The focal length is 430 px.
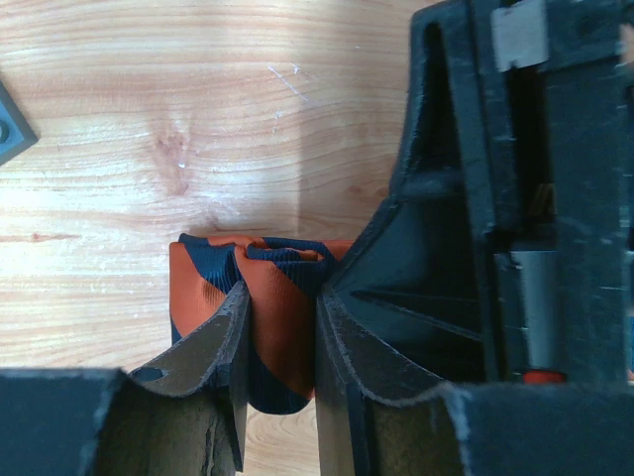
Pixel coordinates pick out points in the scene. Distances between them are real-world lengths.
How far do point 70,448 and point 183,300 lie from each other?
0.411 feet

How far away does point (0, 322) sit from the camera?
0.586 feet

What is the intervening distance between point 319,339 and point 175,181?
9.2cm

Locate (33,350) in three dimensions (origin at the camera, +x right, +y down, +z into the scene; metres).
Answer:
(-0.127, 0.050, 0.181)

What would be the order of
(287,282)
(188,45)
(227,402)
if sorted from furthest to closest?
(188,45)
(287,282)
(227,402)

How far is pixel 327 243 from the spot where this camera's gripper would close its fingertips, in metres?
0.03

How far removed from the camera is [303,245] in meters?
0.15

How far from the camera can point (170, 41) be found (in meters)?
0.17

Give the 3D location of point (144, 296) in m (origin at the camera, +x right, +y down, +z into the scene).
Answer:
(-0.075, 0.025, 0.180)

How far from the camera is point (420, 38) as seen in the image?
0.281 feet

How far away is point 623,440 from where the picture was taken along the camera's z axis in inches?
1.31

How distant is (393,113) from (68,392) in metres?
0.16

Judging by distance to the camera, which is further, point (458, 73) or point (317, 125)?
point (317, 125)

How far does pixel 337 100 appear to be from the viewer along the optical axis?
0.563 feet

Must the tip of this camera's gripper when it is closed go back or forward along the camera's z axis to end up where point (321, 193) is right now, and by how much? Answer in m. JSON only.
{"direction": "forward", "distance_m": 0.028}

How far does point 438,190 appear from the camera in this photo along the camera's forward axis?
4.08 inches

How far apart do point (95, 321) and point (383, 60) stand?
0.534ft

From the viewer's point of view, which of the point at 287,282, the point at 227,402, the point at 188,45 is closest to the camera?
the point at 227,402

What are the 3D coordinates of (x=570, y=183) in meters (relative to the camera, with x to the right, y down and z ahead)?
(0.042, -0.009, 0.075)

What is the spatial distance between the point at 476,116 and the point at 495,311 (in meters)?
0.04

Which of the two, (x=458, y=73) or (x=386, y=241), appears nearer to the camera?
(x=458, y=73)

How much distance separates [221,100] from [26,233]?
0.10 metres

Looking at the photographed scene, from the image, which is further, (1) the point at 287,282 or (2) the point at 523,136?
(1) the point at 287,282

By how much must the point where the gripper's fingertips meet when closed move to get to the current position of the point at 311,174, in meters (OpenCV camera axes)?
(0.009, -0.045, 0.027)

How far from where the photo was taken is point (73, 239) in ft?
0.57

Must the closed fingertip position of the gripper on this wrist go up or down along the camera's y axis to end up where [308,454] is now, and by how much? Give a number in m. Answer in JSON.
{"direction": "down", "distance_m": 0.081}

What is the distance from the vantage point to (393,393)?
0.212 feet
